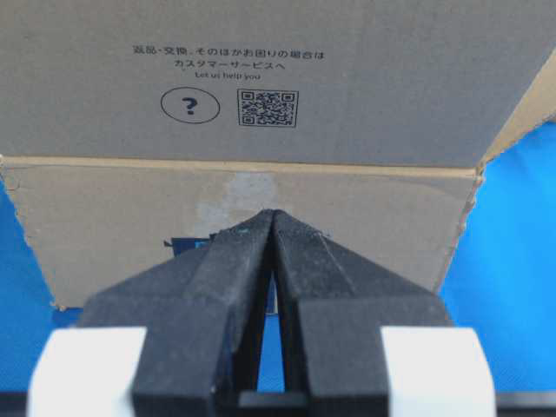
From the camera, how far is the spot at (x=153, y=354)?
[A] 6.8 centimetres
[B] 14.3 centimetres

A

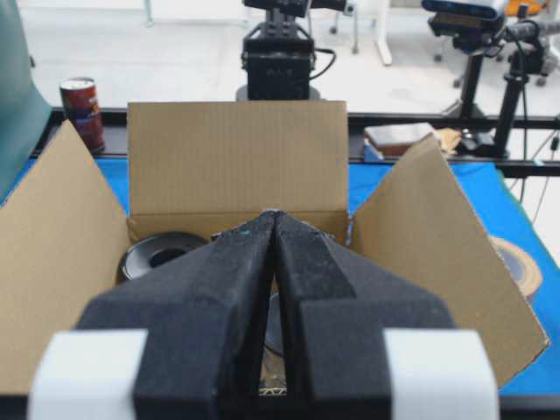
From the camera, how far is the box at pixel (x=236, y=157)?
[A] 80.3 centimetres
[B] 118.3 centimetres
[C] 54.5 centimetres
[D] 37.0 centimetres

C

